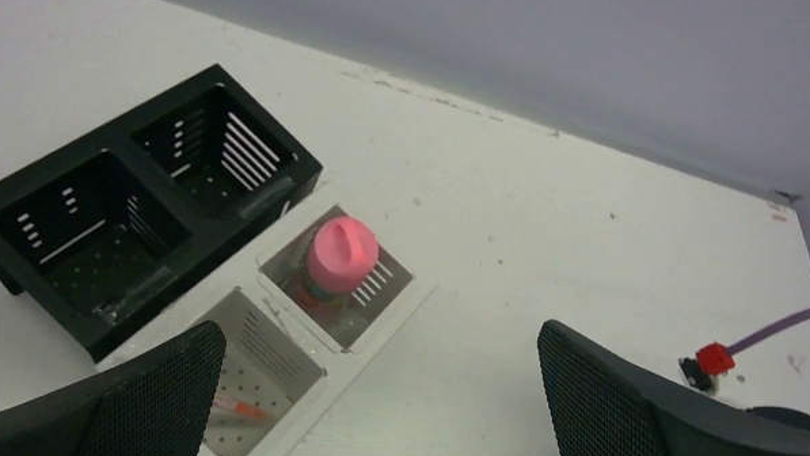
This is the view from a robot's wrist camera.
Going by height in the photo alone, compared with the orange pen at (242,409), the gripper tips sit higher.
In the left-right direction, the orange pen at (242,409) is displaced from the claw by 4 inches to the left.
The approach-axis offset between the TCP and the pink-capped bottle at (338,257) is 6 inches.
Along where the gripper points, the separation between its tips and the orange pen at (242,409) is 4 inches.
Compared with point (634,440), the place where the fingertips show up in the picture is higher.
